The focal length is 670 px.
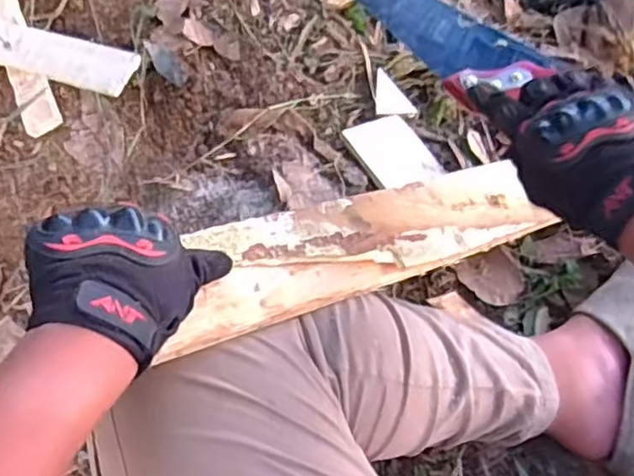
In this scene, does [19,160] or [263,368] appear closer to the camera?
[263,368]

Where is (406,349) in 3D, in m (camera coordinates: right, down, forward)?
(0.075, 0.094, 0.560)

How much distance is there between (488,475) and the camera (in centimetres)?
65.3

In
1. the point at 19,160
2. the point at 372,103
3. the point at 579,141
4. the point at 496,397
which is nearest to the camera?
the point at 579,141

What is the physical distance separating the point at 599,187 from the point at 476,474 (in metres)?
0.318

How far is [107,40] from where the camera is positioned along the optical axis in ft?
2.681

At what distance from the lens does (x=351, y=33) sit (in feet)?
2.921

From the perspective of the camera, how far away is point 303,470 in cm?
46.6

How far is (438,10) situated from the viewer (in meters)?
0.716

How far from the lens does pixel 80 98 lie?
784mm

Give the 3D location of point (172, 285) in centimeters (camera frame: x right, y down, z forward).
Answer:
(-9.1, 3.0, 41.6)

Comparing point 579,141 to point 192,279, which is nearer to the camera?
point 192,279

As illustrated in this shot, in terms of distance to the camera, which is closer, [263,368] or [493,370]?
[263,368]

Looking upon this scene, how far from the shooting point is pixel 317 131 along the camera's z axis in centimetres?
83.2

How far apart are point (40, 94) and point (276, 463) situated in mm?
527

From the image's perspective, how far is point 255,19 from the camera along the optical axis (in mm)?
858

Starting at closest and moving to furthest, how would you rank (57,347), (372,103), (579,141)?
(57,347)
(579,141)
(372,103)

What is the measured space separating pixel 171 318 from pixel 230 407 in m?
0.096

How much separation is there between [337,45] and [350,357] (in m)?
0.488

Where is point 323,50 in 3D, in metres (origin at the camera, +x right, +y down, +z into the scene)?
(0.008, -0.240, 0.874)

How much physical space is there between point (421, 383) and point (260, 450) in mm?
164

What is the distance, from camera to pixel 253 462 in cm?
45.7

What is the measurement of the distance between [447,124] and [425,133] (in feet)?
0.108
